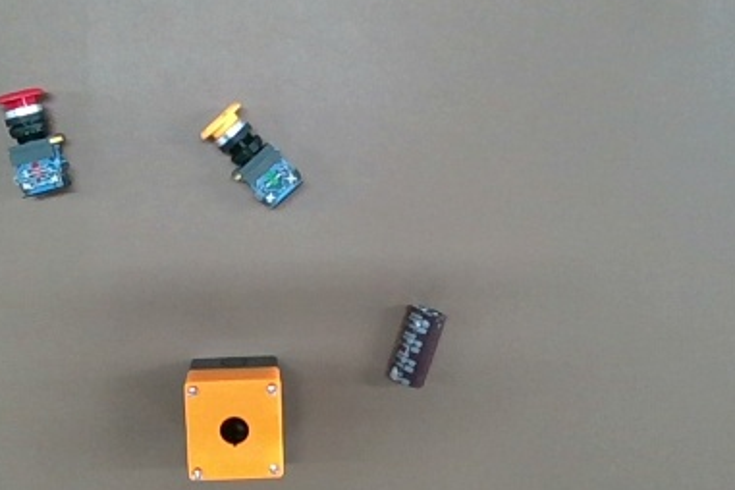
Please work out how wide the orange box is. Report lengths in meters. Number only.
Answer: 0.072
